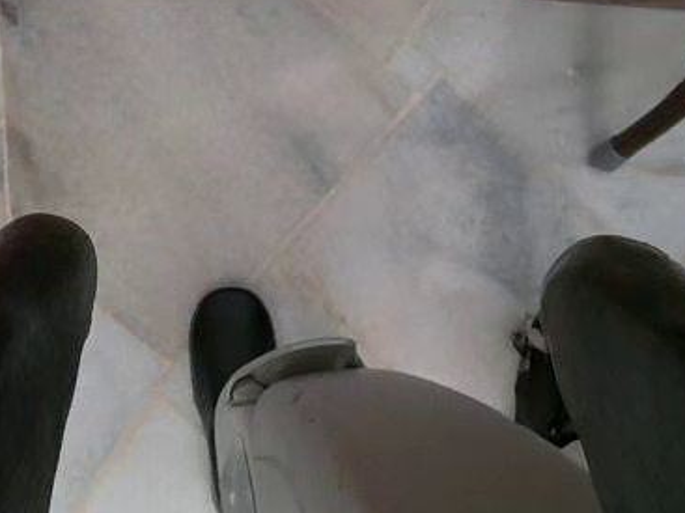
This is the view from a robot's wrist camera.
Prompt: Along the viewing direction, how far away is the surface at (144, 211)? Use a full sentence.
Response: Seen from the camera, the surface at (144, 211) lies at a depth of 619 millimetres.

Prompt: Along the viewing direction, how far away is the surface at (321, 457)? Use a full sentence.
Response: Seen from the camera, the surface at (321, 457) lies at a depth of 191 millimetres.

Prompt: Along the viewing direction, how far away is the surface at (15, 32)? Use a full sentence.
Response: Seen from the camera, the surface at (15, 32) lies at a depth of 600 millimetres.

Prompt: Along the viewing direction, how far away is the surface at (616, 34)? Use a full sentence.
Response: Seen from the camera, the surface at (616, 34) lies at a depth of 695 millimetres.

